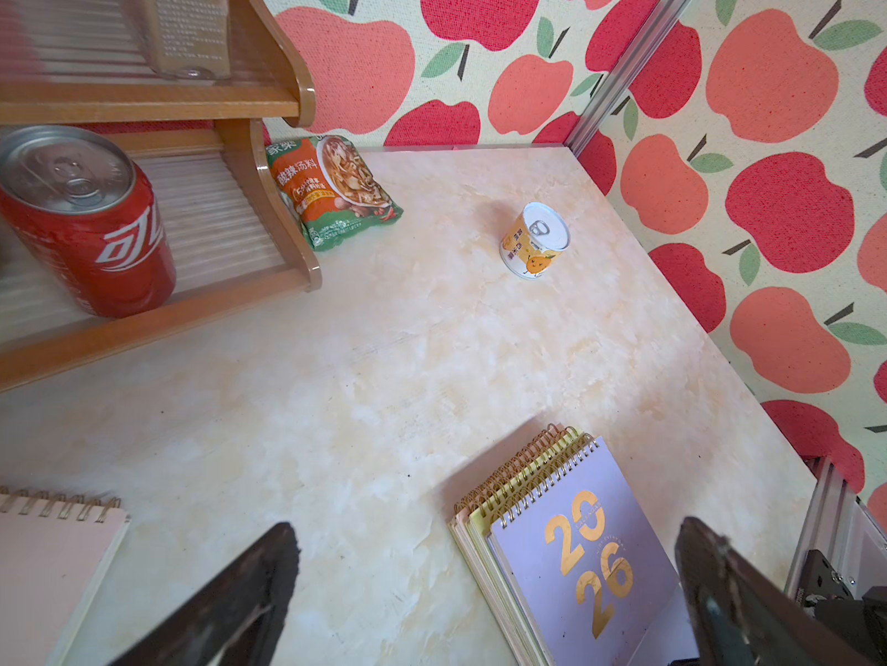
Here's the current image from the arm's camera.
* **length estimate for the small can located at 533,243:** 9 cm
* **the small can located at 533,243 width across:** 7 cm
